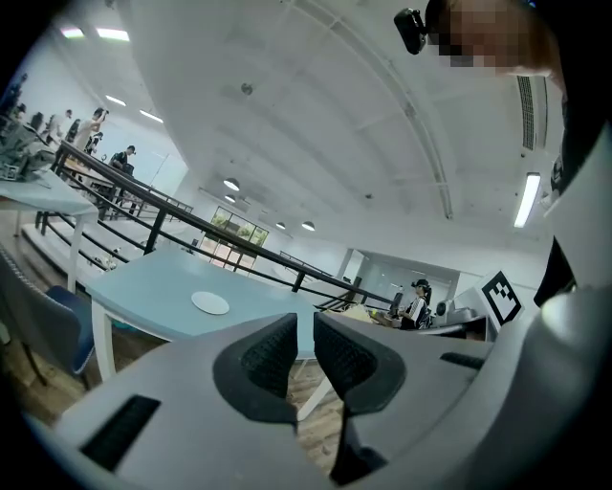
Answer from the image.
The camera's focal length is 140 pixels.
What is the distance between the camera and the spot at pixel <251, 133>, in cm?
314.8
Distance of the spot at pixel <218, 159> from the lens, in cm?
444.1
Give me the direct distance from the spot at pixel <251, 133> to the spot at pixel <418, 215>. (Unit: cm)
519.7
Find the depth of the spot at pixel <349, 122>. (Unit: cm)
217.7
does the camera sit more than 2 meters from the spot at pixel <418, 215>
yep
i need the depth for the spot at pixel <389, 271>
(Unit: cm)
492.4
